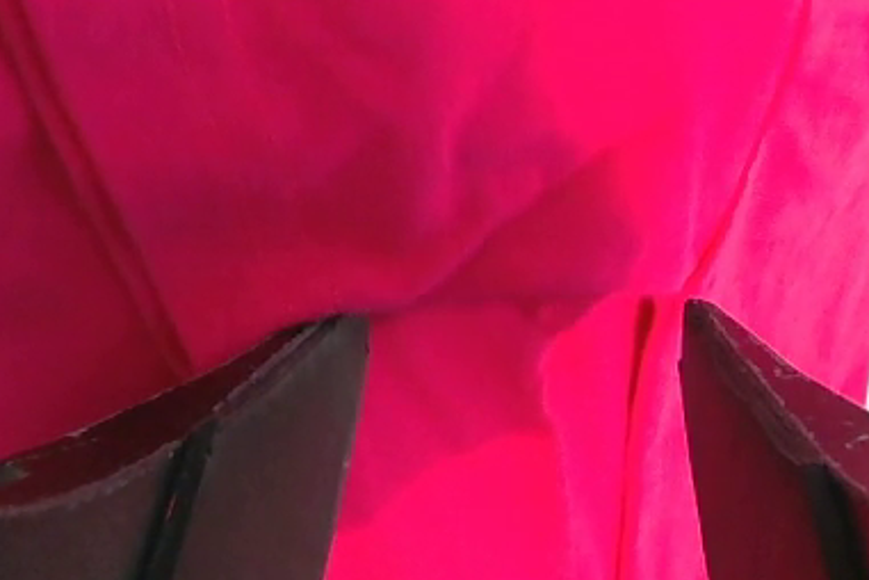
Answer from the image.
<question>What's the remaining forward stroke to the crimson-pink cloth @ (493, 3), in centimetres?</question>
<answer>3.1 cm from the fingertips.</answer>
